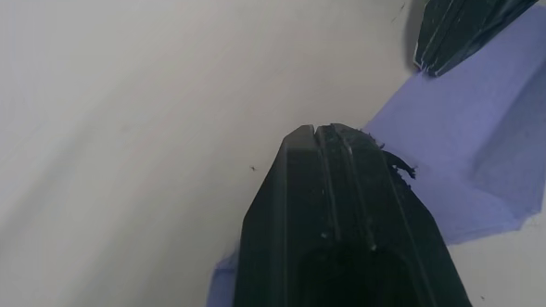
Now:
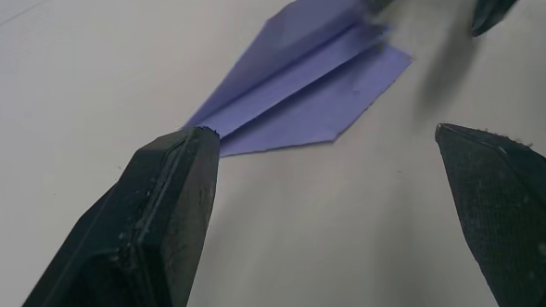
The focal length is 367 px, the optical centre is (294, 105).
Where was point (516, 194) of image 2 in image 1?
on the gripper
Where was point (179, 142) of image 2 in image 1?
on the gripper
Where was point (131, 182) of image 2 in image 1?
on the gripper
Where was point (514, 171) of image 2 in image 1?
on the gripper
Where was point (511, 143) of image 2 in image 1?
on the gripper
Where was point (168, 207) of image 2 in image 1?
on the gripper
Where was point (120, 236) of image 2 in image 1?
on the gripper
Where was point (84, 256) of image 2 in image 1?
on the gripper
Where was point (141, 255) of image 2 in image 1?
on the gripper
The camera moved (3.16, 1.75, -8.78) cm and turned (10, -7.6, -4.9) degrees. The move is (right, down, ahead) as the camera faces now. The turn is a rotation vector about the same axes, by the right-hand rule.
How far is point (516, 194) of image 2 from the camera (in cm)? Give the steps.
Same point in image 1: it moves with the camera, so can't triangulate
Depth ≈ 6.7 cm
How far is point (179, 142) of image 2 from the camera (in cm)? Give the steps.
Same point in image 1: it moves with the camera, so can't triangulate
Depth ≈ 7.8 cm
